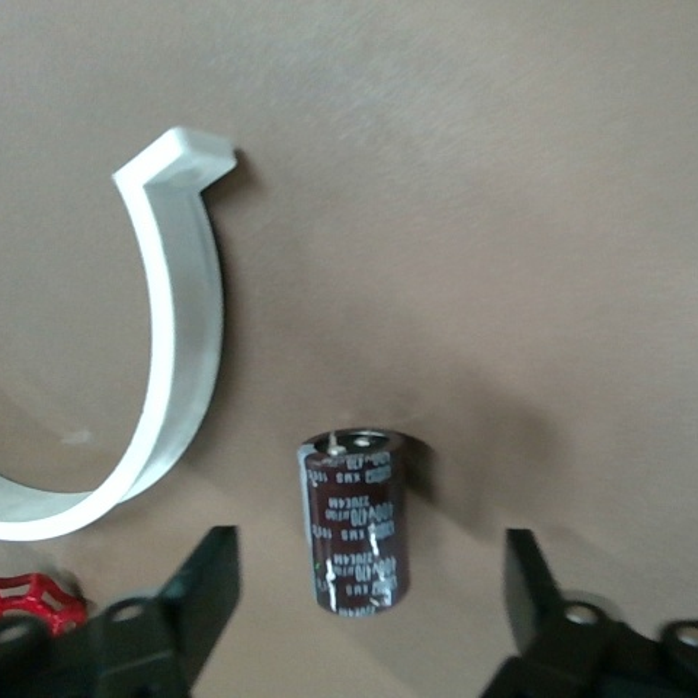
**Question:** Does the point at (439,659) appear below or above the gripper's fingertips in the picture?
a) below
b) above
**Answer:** a

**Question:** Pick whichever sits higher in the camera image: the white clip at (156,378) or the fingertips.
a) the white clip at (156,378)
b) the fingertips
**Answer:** a

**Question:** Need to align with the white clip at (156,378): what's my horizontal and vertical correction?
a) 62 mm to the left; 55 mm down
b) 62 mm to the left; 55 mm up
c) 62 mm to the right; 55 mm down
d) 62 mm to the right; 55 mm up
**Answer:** b

